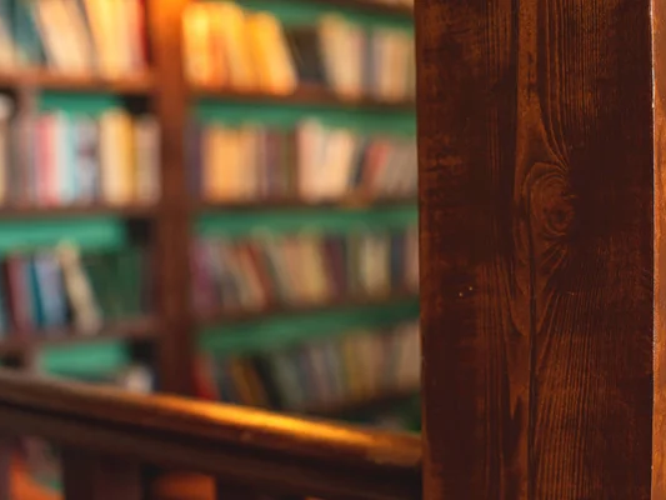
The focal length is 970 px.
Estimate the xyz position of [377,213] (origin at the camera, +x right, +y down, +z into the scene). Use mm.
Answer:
(181, -148, 3891)

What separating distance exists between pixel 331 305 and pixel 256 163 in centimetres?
59

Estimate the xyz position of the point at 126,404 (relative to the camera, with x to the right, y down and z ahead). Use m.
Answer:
(-0.21, 0.15, 0.96)

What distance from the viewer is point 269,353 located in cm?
328

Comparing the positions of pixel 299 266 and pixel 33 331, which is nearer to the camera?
pixel 33 331

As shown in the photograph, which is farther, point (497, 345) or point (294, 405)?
point (294, 405)

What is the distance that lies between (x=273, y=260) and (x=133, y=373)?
2.03ft

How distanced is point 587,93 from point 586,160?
5cm

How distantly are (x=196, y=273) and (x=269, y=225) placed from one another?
53 centimetres

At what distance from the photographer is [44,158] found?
2630mm

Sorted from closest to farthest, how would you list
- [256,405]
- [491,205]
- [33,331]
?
[491,205], [33,331], [256,405]

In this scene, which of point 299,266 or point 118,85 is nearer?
point 118,85

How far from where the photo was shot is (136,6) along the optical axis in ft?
9.22

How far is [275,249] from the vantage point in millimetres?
3244

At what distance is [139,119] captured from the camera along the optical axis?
2.96 m

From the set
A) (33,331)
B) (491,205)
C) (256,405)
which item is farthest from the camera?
(256,405)

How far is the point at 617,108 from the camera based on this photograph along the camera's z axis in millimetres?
640

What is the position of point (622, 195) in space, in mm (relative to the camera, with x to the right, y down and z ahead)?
(192, -36, 642)

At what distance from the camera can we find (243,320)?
10.3ft

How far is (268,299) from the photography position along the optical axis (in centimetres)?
323

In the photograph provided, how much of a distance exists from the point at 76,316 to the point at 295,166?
0.93 metres

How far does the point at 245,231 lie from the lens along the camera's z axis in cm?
342
